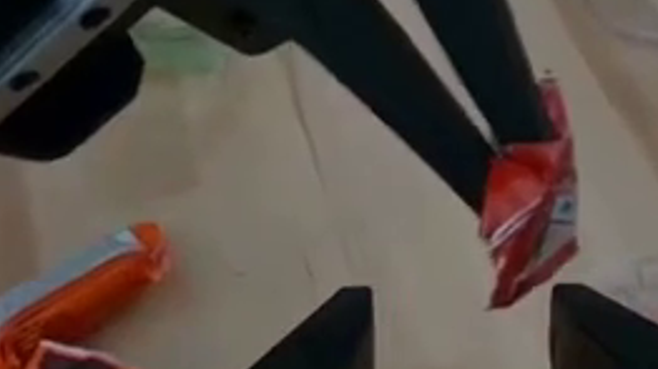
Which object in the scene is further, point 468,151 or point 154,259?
point 154,259

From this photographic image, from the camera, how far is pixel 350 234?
0.319 m

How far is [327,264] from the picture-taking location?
0.312 metres

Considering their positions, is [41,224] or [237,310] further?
[41,224]

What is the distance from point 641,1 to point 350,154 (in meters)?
0.155

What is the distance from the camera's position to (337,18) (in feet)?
0.420

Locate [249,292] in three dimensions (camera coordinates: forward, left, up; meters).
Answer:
(0.307, 0.029, -0.040)

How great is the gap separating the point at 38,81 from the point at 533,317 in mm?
195

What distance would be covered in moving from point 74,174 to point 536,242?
271 mm

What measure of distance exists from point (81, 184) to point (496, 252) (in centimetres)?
26.4

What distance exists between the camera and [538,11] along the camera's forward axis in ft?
1.281

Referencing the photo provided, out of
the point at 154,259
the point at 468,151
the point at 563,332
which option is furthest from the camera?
the point at 154,259

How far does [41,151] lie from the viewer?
0.191 m

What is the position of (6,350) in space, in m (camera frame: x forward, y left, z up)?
(0.279, 0.108, -0.056)

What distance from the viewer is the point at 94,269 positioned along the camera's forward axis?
296 millimetres

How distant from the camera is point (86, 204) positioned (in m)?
0.336

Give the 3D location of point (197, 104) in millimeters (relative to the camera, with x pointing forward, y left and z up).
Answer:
(366, 58, 36)

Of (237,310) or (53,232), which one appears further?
(53,232)

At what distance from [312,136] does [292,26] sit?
22.0 centimetres

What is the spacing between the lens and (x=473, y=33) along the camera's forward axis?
0.119 meters

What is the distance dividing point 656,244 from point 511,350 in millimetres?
75

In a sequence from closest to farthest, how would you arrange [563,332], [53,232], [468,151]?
[563,332]
[468,151]
[53,232]

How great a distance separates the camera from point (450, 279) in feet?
0.997
